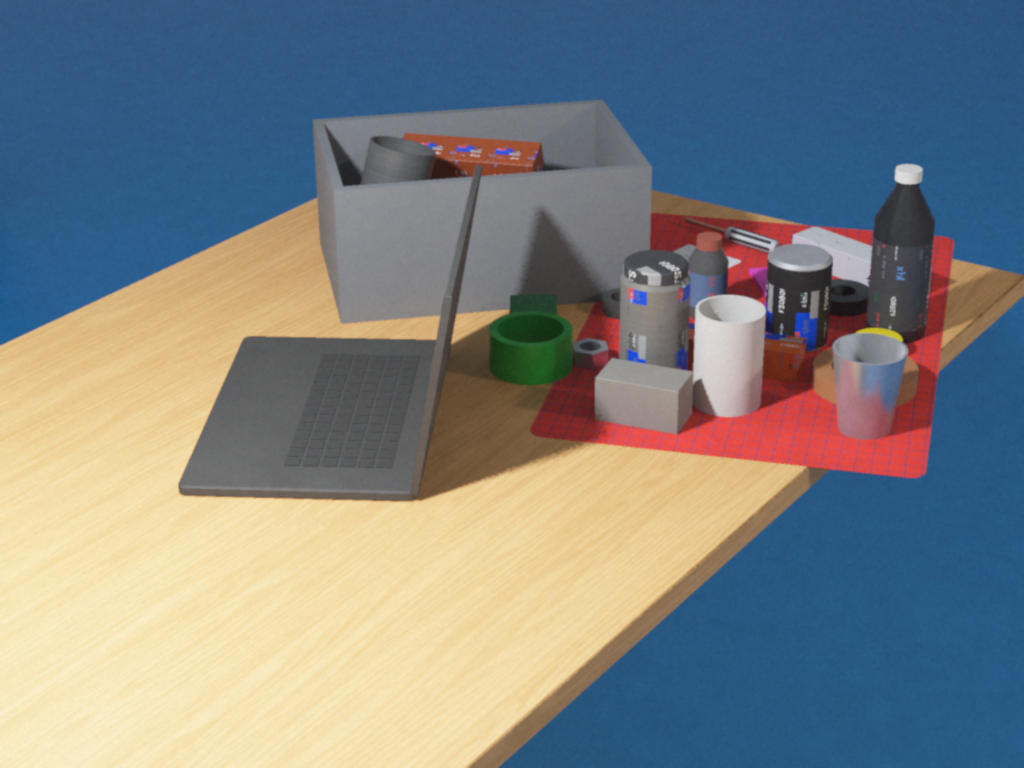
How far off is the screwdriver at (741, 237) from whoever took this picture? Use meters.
2.51
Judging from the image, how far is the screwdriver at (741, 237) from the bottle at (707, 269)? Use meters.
0.24
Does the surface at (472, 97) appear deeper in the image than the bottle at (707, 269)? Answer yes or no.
yes
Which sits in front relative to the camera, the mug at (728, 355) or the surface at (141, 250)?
mug at (728, 355)
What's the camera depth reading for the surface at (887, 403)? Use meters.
2.02
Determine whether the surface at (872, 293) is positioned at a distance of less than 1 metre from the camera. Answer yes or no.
no
